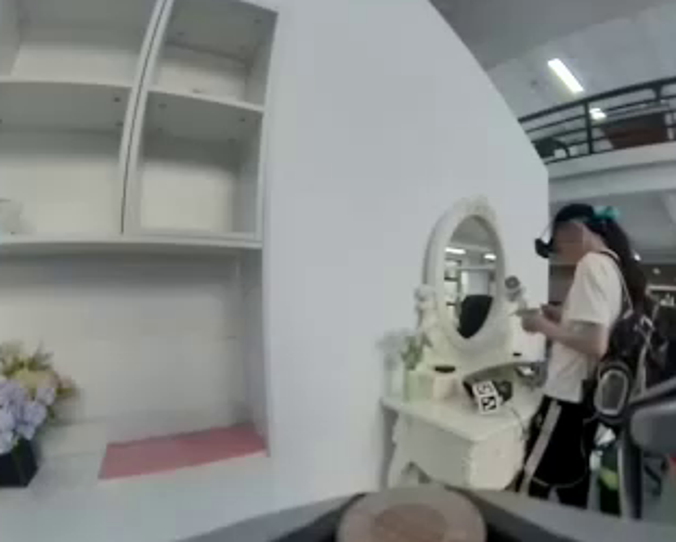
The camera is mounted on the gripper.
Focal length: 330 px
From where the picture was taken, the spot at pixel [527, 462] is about 90 cm away.
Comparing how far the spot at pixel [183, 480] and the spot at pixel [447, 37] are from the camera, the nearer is the spot at pixel [183, 480].
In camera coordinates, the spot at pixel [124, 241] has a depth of 60 cm.
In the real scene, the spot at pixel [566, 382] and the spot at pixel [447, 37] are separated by 169 cm, point to point.
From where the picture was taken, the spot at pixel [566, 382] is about 89 cm away.
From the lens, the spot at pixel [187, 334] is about 87 cm away.
